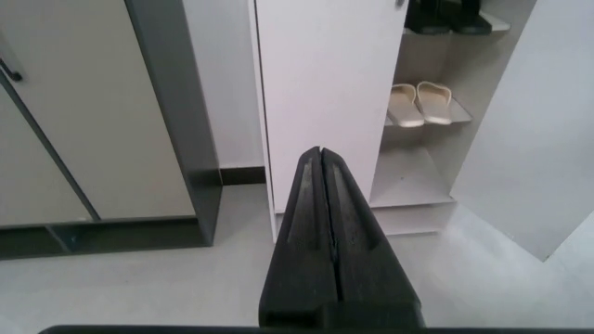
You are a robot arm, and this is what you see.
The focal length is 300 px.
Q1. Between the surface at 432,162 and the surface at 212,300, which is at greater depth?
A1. the surface at 432,162

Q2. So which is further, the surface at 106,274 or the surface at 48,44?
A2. the surface at 106,274

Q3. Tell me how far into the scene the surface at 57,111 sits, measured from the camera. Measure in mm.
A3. 537 mm

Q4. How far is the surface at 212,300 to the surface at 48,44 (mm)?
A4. 583 mm

